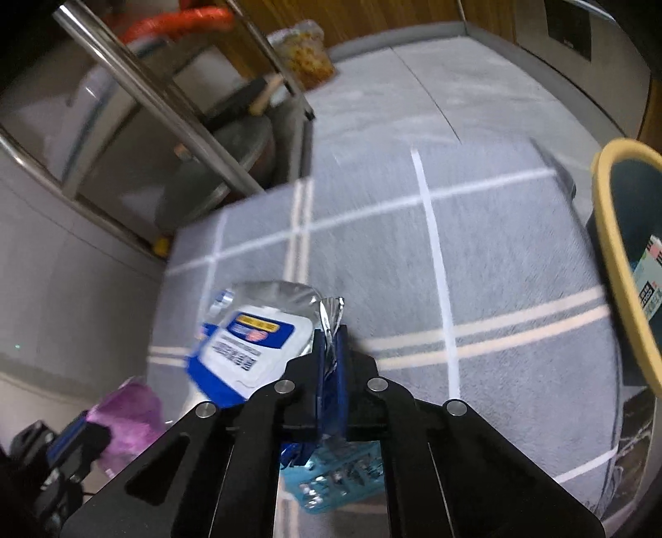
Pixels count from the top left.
Query: Guess how far point (457, 264) is from the lens. I need it in inches.
Result: 6.8 inches
Query: Guess how far point (336, 119) is from the lens. I need it in inches.
Result: 28.4 inches
Query: Guess how far point (343, 414) is from the lens. I need it in inches.
Result: 2.8 inches
Query: Guess how far point (314, 293) is from the lens. I need it in inches.
Result: 7.2 inches
Query: Guess how far point (167, 216) is from the lens. I need it in inches.
Result: 17.1 inches
Query: Guess how far point (405, 103) is from the lens. I need it in inches.
Result: 24.8 inches
Query: Give me the depth of point (242, 325). I need it in inches.
Result: 7.3 inches
